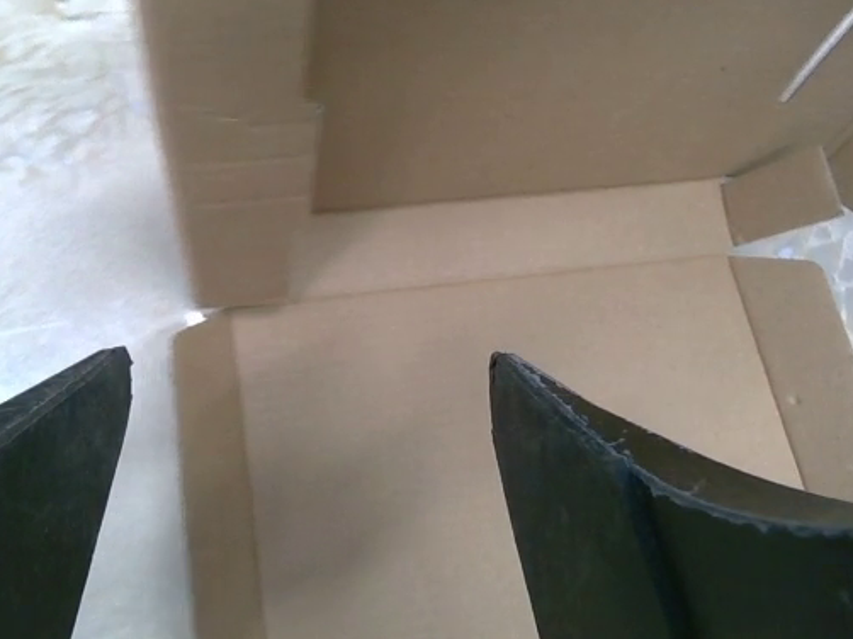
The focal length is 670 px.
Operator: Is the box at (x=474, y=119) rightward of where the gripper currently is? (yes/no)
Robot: Yes.
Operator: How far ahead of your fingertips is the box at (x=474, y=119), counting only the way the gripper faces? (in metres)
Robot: 0.077 metres.
